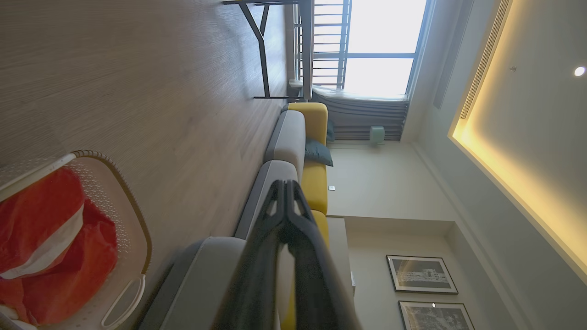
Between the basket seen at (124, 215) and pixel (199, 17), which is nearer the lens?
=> The basket seen at (124, 215) is in front.
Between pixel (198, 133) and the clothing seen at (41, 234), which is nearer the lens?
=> The clothing seen at (41, 234) is in front.
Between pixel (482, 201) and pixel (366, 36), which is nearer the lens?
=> Pixel (482, 201) is in front.
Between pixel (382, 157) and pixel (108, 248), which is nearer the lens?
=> Pixel (108, 248) is in front.
